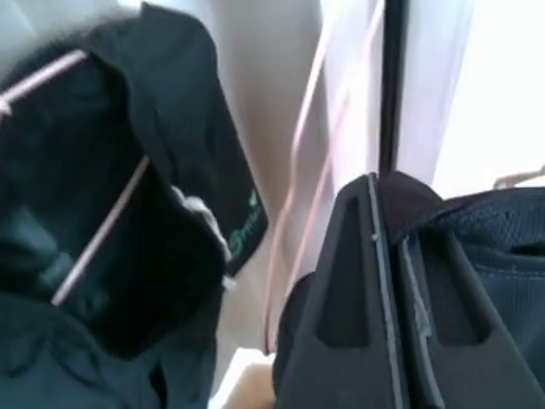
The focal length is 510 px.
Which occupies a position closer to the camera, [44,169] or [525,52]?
[44,169]

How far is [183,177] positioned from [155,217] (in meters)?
0.041

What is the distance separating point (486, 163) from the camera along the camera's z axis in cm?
108.8

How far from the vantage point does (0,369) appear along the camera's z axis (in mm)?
334

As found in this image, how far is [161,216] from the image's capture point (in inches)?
17.58

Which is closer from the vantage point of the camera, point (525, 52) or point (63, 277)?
point (63, 277)

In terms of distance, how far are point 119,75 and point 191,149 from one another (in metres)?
0.100

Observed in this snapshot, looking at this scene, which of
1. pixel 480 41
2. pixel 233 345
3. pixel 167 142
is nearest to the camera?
pixel 167 142

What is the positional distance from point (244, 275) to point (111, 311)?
1.862ft

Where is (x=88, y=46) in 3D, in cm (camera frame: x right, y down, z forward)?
(-12.3, -10.8, 37.2)

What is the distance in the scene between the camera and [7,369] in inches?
13.26

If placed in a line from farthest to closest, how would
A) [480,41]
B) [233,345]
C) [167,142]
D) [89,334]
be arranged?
1. [233,345]
2. [480,41]
3. [167,142]
4. [89,334]

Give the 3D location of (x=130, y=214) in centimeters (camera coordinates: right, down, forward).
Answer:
(-11.0, 0.8, 42.5)

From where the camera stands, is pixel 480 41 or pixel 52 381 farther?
pixel 480 41

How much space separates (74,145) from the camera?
394mm

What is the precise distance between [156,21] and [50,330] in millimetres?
259

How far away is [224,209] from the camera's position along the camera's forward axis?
2.024 ft

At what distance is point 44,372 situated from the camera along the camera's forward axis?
1.166ft

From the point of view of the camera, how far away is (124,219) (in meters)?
0.420

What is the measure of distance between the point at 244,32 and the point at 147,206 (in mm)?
277

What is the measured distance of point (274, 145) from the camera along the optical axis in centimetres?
78.1

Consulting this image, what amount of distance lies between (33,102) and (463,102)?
0.693 m

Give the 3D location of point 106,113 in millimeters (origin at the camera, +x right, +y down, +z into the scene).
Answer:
(-120, -68, 402)
